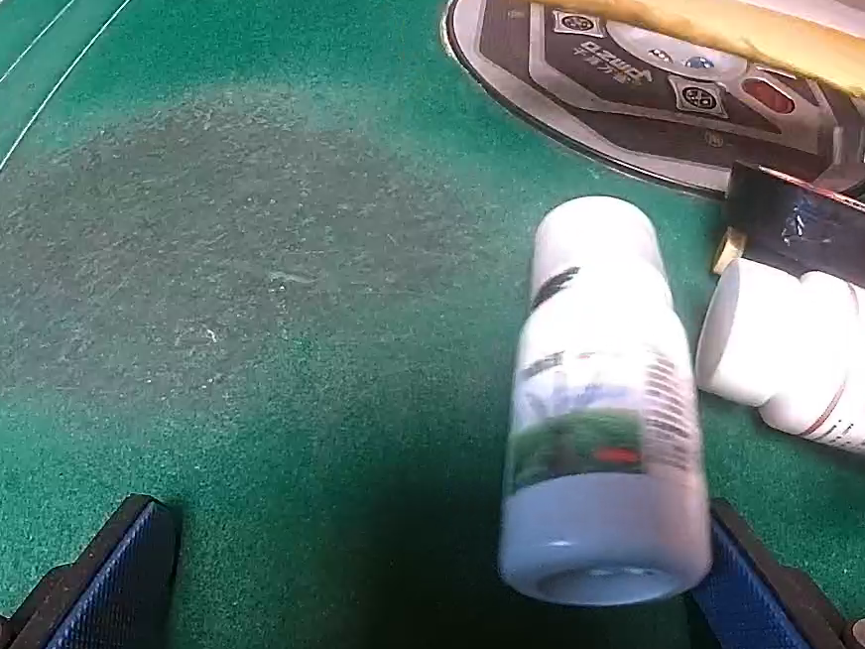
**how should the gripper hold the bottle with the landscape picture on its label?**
gently around the body, without crushing it

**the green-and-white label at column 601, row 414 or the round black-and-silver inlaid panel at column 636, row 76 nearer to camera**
The green-and-white label

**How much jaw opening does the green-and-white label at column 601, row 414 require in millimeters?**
Approx. 29 mm

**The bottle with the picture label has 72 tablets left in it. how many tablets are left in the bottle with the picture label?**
72 tablets

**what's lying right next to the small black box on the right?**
a white bottle on its side

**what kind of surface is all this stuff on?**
a green felt tabletop with a worn grey patch

